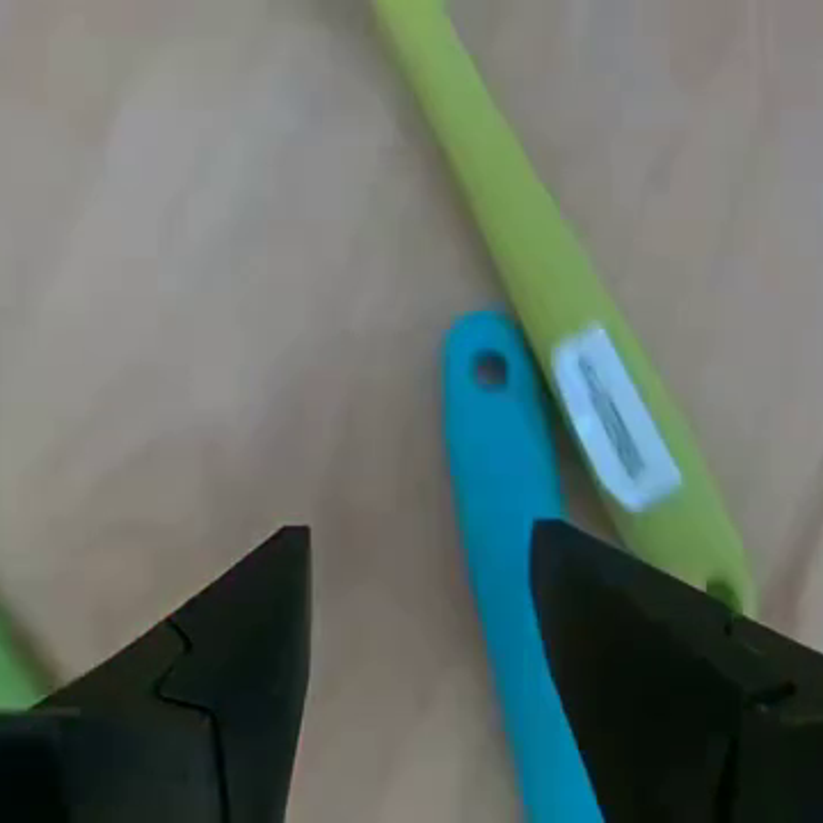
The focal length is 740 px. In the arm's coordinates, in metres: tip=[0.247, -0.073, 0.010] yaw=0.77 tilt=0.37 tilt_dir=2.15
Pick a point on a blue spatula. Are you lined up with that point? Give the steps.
Blue spatula: at (513, 574)
Going straight down, the gripper lands at: (396, 529)
Error right in the picture: about 0.018 m
Error up in the picture: about -0.007 m
Picture right, in the arm's axes = (cos(yaw), sin(yaw)) = (cos(0.77), sin(0.77)) = (0.718, 0.696)
Picture up, in the arm's axes = (-sin(yaw), cos(yaw)) = (-0.696, 0.718)
Move = error right * picture right + error up * picture up = 0.018 * (0.718, 0.696) + (-0.007) * (-0.696, 0.718) = (0.018, 0.008) m
Target = tip + move = (0.247, -0.073) + (0.018, 0.008) = (0.265, -0.065) m
Distance to move = sqrt(0.018^2 + 0.008^2) = 0.01970 m
Lined up (within 0.02 m)? 0.01970 < 0.02, so yes
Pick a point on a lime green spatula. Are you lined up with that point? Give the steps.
Lime green spatula: at (570, 378)
Going straight down, the gripper lands at: (396, 529)
Error right in the picture: about 0.026 m
Error up in the picture: about 0.025 m
Picture right, in the arm's axes = (cos(yaw), sin(yaw)) = (cos(0.77), sin(0.77)) = (0.718, 0.696)
Picture up, in the arm's axes = (-sin(yaw), cos(yaw)) = (-0.696, 0.718)
Move = error right * picture right + error up * picture up = 0.026 * (0.718, 0.696) + 0.025 * (-0.696, 0.718) = (0.001, 0.036) m
Target = tip + move = (0.247, -0.073) + (0.001, 0.036) = (0.248, -0.037) m
Distance to move = sqrt(0.001^2 + 0.036^2) = 0.036 m
Lined up (within 0.02 m)? 0.036 >= 0.02, so no
